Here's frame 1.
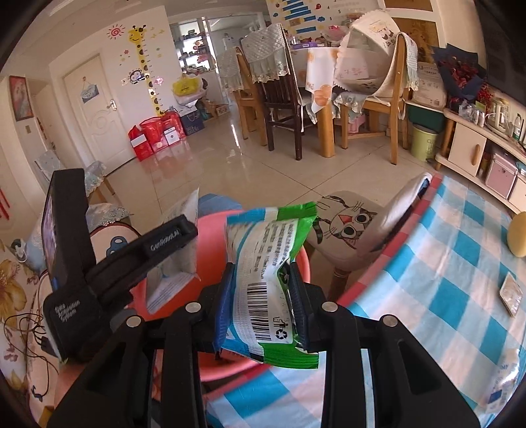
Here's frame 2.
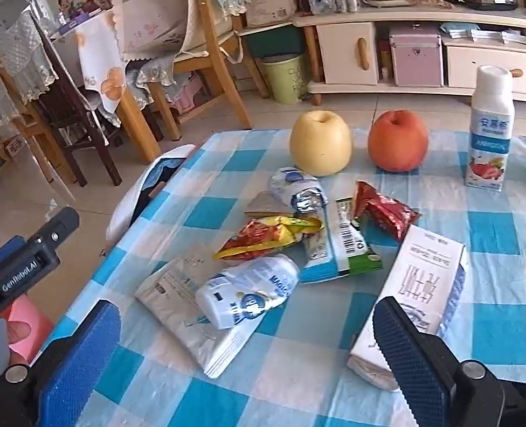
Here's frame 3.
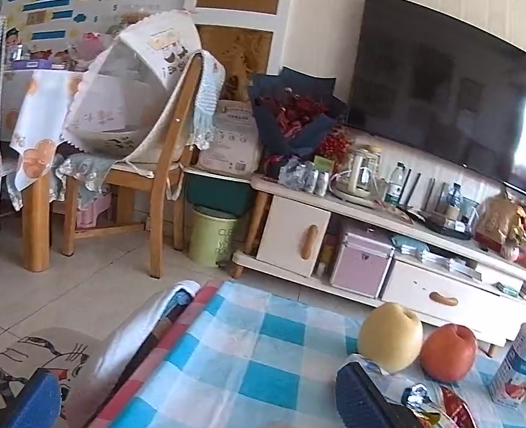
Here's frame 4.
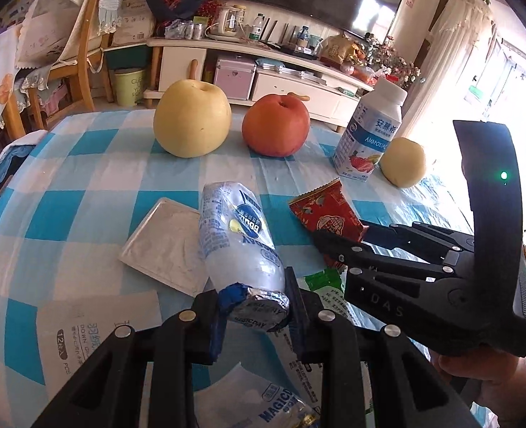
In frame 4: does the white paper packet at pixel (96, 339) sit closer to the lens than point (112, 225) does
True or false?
True.
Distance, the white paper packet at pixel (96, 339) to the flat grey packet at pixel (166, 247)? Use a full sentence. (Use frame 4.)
The white paper packet at pixel (96, 339) and the flat grey packet at pixel (166, 247) are 8 cm apart.
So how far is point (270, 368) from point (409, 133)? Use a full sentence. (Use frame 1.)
Measured point to point, point (270, 368) and point (409, 133) are 174 cm apart.
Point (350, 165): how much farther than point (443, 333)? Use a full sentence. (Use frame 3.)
Taking point (443, 333) as the reference, point (350, 165) is farther away by 109 cm.
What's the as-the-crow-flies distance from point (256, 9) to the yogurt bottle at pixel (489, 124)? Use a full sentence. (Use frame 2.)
distance from point (256, 9) to the yogurt bottle at pixel (489, 124) is roughly 148 cm
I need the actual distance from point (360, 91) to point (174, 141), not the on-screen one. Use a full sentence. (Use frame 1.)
Measured point to point, point (360, 91) and point (174, 141) are 242 cm apart.
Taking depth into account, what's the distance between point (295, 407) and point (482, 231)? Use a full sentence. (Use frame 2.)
The 3D distance between point (295, 407) and point (482, 231) comes to 25 cm.
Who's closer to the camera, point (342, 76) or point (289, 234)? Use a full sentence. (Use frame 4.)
Between point (342, 76) and point (289, 234), the one more in the foreground is point (289, 234).
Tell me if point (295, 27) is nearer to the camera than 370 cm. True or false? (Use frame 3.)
True.
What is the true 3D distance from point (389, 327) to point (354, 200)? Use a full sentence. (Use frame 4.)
As the crow flies, point (389, 327) to point (354, 200) is 20 cm.
